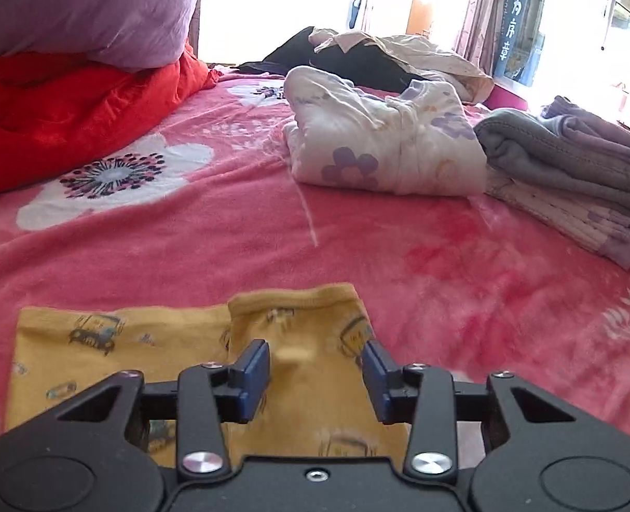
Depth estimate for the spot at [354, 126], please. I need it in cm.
35.6
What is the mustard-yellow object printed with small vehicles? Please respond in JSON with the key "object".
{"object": "folded piece of fabric or clothing"}
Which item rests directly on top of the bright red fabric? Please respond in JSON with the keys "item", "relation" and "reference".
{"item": "purple cushion-like object", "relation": "on", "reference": "bright red fabric"}
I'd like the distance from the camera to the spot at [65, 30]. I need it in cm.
29.6
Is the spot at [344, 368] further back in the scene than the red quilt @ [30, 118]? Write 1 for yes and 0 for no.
0
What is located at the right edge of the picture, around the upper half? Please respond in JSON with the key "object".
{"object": "stack of folded fabric items"}
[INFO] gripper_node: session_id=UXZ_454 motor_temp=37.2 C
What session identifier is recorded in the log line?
The recorded session identifier is UXZ_454.
